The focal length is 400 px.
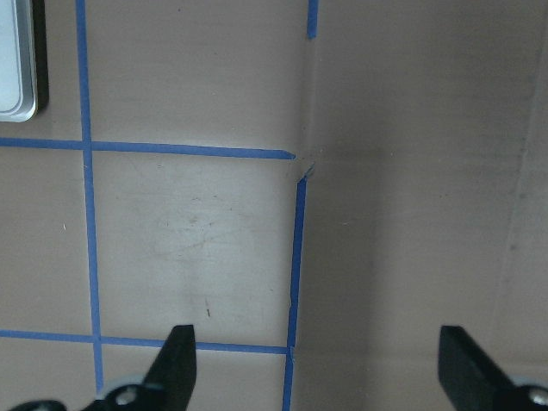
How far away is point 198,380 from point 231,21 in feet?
1.39

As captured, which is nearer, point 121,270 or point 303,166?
point 303,166

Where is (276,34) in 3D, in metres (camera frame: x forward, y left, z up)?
(0.410, -0.002, 0.175)

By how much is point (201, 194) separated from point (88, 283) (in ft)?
0.58

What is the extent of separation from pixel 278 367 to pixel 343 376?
82mm

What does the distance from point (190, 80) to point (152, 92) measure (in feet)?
0.14

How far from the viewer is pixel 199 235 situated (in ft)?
1.52

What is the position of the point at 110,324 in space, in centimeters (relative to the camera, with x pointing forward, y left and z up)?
(49.5, 19.9, -14.5)

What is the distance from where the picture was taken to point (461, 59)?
0.41m

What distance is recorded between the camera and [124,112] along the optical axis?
43.3cm

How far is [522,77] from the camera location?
411mm

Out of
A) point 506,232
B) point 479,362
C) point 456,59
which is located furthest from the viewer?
point 506,232

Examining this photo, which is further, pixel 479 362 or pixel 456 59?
pixel 456 59

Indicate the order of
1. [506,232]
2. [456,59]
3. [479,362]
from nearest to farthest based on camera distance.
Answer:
[479,362], [456,59], [506,232]

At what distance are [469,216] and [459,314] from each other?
0.401ft

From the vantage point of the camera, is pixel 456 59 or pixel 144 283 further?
pixel 144 283

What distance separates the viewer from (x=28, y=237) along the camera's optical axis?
470 millimetres

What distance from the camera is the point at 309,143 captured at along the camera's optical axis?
43.5cm

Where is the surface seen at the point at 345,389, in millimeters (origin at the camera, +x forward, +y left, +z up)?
(506, -90, -232)

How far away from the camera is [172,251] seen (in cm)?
46.9

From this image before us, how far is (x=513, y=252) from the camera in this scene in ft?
1.50

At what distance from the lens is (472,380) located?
11.4 cm

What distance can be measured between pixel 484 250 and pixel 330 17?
30.8 cm
